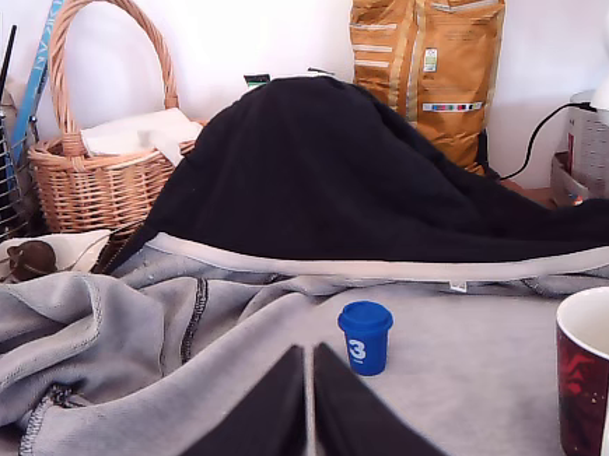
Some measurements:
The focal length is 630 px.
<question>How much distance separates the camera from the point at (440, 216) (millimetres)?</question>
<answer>~536 millimetres</answer>
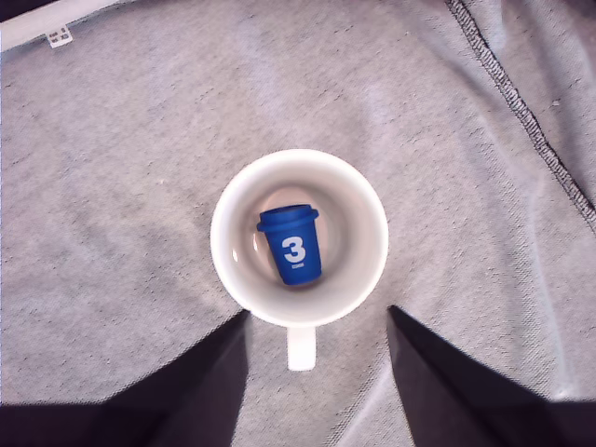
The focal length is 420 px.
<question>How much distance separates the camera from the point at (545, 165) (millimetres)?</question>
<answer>~283 millimetres</answer>
